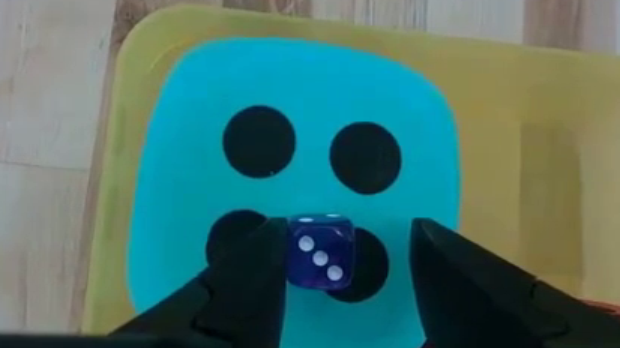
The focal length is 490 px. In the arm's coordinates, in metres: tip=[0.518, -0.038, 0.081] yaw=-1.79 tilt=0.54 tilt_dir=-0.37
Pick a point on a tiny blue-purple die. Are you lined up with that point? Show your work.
Tiny blue-purple die: pixel (322, 251)
Spot straight below the gripper: (353, 235)
Gap right in the image ≈ -0.008 m
Gap up in the image ≈ -0.003 m
Image right, in the arm's axes = (cos(yaw), sin(yaw)) = (cos(-1.79), sin(-1.79)) = (-0.217, -0.976)
Image up, in the arm's axes = (-sin(yaw), cos(yaw)) = (0.976, -0.217)
Move = gap right × image right + gap up × image up = -0.008 × (-0.217, -0.976) + (-0.003) × (0.976, -0.217) = (-0.001, 0.008) m
Target = tip + move = (0.518, -0.038) + (-0.001, 0.008) = (0.517, -0.030) m
Length of the move = √((-0.001)² + 0.008²) = 0.008 m
Lined up (within 0.02 m)? 0.008 < 0.02, so yes
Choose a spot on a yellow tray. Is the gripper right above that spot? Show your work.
Yellow tray: pixel (608, 143)
Spot straight below the gripper: (353, 235)
Gap right in the image ≈ 0.128 m
Gap up in the image ≈ 0.040 m
Image right, in the arm's axes = (cos(yaw), sin(yaw)) = (cos(-1.79), sin(-1.79)) = (-0.217, -0.976)
Image up, in the arm's axes = (-sin(yaw), cos(yaw)) = (0.976, -0.217)
Move = gap right × image right + gap up × image up = 0.128 × (-0.217, -0.976) + 0.040 × (0.976, -0.217) = (0.011, -0.134) m
Target = tip + move = (0.518, -0.038) + (0.011, -0.134) = (0.529, -0.172) m
Length of the move = √(0.011² + (-0.134)²) = 0.134 m
Lined up (within 0.02 m)? 0.134 ≥ 0.02, so no
